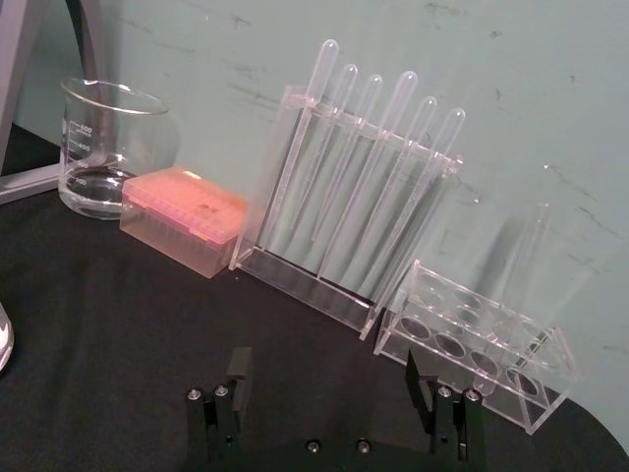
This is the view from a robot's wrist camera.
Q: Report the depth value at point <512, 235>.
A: Looks like 36.9 cm.
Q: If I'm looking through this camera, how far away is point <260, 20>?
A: 36.8 cm or so.
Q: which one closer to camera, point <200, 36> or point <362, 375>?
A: Pretty sure it's point <362, 375>.
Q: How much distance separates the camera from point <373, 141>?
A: Looks like 37.0 cm.
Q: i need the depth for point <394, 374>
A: Roughly 34.7 cm.
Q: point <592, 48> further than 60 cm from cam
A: no
